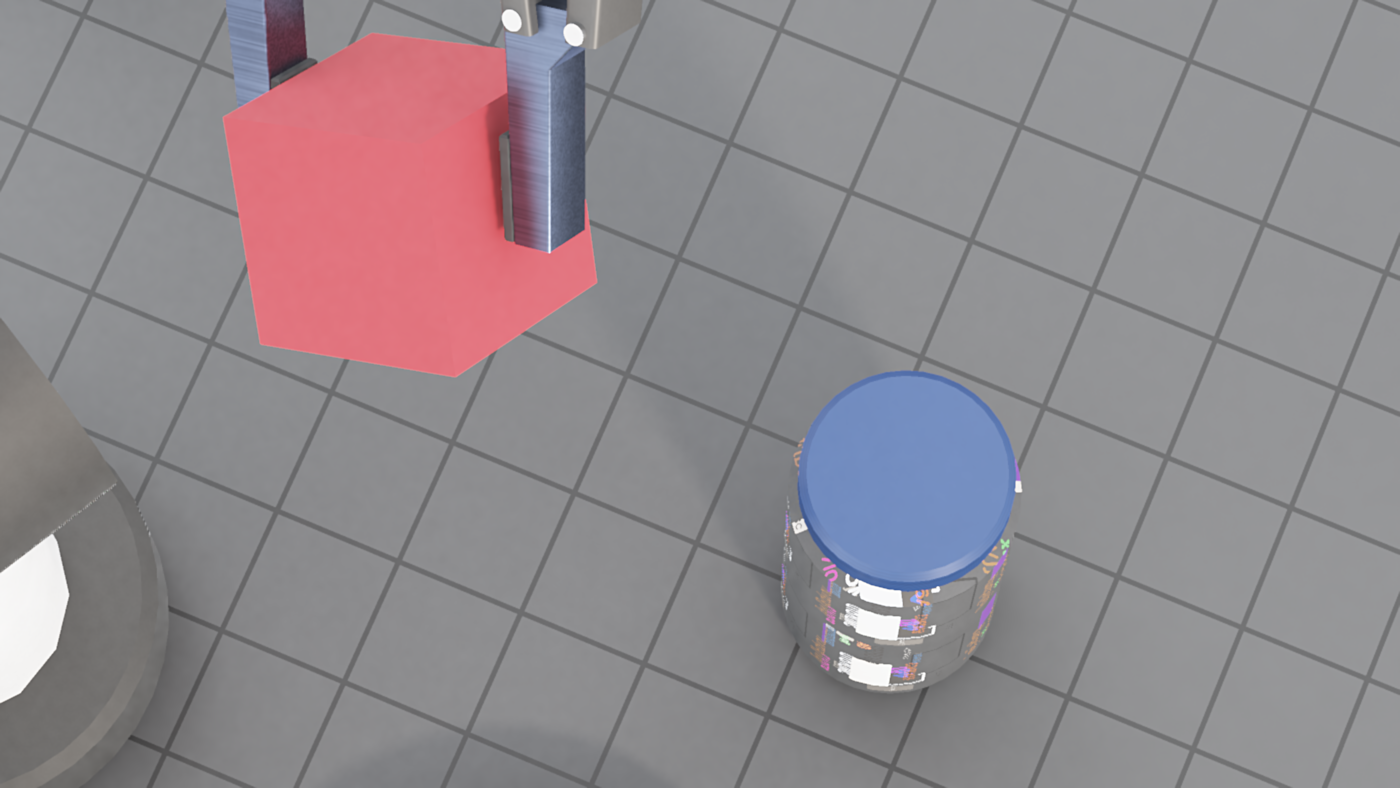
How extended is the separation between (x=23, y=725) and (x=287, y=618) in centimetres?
8.5

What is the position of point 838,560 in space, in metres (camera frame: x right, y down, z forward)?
(0.035, 0.042, 1.209)

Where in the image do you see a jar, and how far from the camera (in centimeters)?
(898, 530), 120.6 centimeters

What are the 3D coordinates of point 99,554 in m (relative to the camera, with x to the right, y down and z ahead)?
(-0.164, 0.044, 1.309)

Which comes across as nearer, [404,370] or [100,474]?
[100,474]

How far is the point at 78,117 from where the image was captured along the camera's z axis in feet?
4.522

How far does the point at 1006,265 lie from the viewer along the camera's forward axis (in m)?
1.367

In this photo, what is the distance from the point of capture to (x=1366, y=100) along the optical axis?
137.9cm

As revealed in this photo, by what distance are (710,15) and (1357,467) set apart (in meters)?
0.227

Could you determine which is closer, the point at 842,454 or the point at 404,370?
the point at 842,454

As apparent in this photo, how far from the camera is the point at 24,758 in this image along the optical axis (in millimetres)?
1294

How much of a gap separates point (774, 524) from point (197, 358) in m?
0.171

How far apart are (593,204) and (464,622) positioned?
0.128 meters

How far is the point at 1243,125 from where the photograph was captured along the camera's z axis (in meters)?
1.377

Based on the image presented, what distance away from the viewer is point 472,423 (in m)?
1.355

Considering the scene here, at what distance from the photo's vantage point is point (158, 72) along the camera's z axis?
1382mm

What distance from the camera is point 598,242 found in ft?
4.489

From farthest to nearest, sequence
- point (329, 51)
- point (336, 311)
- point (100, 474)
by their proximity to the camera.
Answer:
point (329, 51) → point (100, 474) → point (336, 311)
